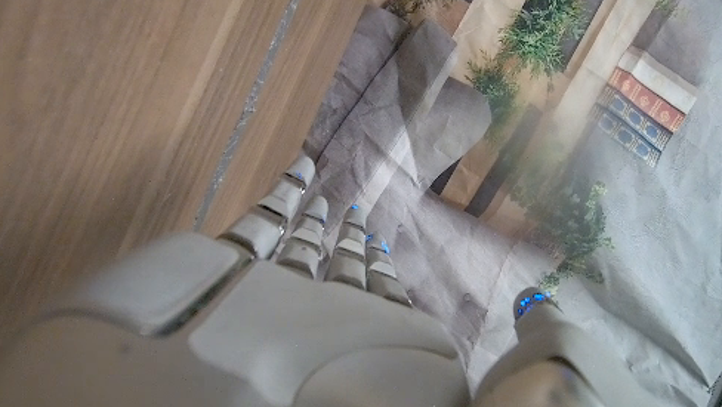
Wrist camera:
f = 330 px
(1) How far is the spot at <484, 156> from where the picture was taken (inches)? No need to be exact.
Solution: around 21 in
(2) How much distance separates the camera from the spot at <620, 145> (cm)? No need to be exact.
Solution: around 52 cm
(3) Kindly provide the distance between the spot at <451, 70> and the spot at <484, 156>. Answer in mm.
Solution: around 136 mm
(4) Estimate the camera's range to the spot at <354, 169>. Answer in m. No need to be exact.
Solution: around 0.54 m
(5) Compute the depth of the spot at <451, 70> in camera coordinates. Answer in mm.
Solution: around 514 mm
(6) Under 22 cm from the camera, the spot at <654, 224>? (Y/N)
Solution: N
